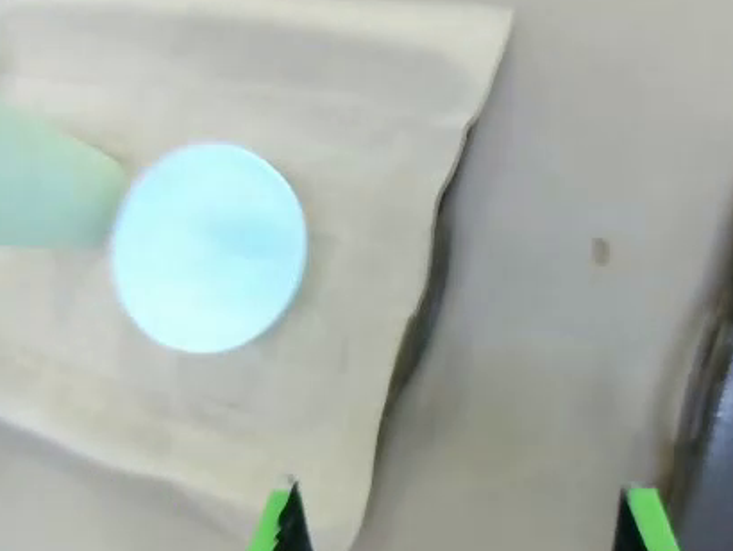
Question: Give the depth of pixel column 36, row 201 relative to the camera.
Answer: Approximately 33.6 centimeters

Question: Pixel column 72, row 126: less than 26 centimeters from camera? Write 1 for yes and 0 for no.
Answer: 0

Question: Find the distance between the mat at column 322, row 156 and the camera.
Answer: Approximately 38.9 centimeters

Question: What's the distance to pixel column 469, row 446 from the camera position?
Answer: Approximately 37.2 centimeters

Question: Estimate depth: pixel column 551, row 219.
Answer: Approximately 36.8 centimeters

